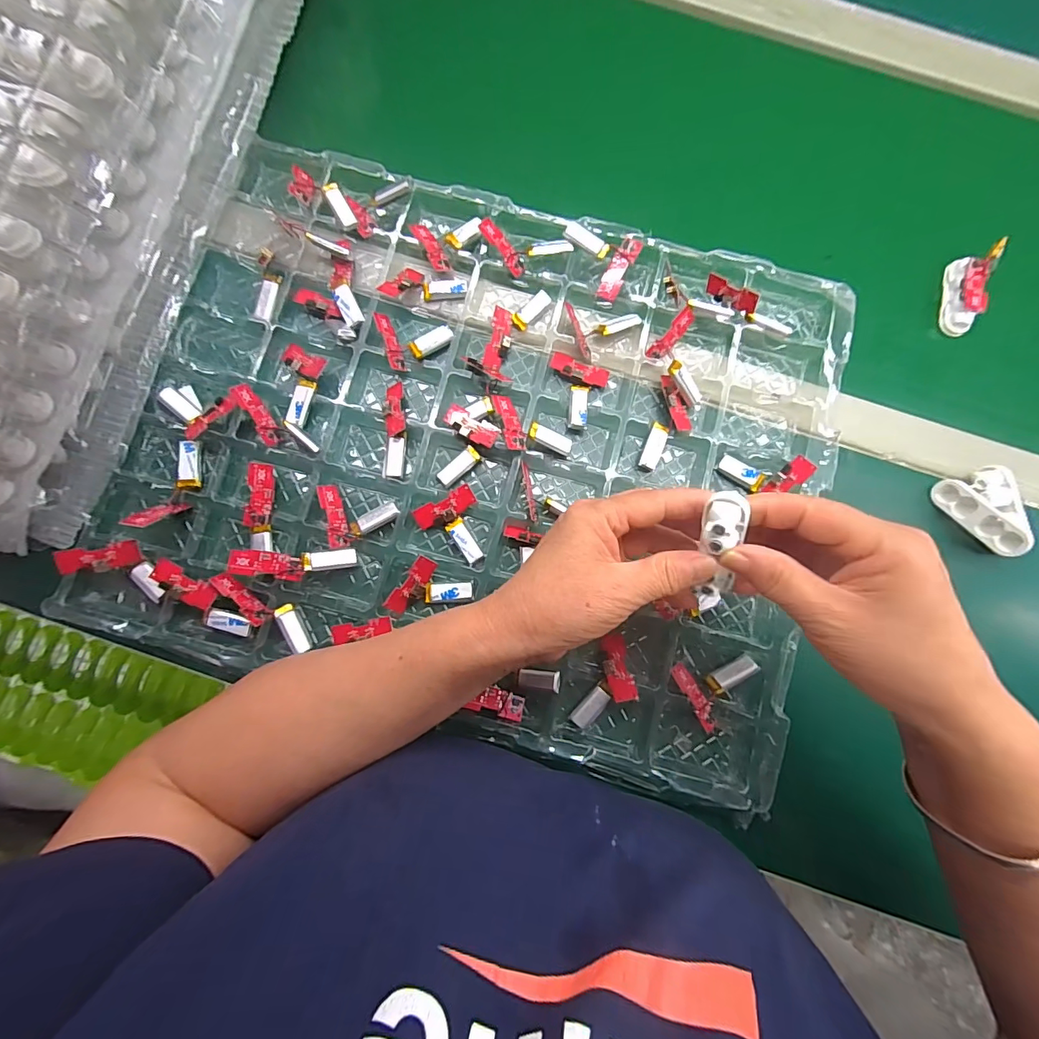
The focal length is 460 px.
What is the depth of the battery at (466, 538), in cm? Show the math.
Opposite edges: (451, 521), (478, 562)
True span ≈ 3.4 cm
Span in the image = √((478 − 451)² + (562 − 521)²) = 49 px
Distance = focal length × true span / span in the image = 460 × 3.4 / 49 = 31.9 cm
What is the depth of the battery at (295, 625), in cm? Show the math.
Opposite edges: (281, 606), (304, 652)
True span ≈ 3.4 cm
Span in the image = √((304 − 281)² + (652 − 606)²) = 51 px
Distance = focal length × true span / span in the image = 460 × 3.4 / 51 = 30.7 cm
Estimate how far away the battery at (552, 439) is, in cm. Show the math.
Opposite edges: (528, 430), (571, 450)
True span ≈ 3.4 cm
Span in the image = √((571 − 528)² + (450 − 430)²) = 47 px
Distance = focal length × true span / span in the image = 460 × 3.4 / 47 = 33.3 cm
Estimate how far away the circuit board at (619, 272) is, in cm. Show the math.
Opposite edges: (635, 236), (601, 301)
True span ≈ 5.5 cm
Span in the image = √((635 − 601)² + (301 − 236)²) = 73 px
Distance = focal length × true span / span in the image = 460 × 5.5 / 73 = 34.7 cm
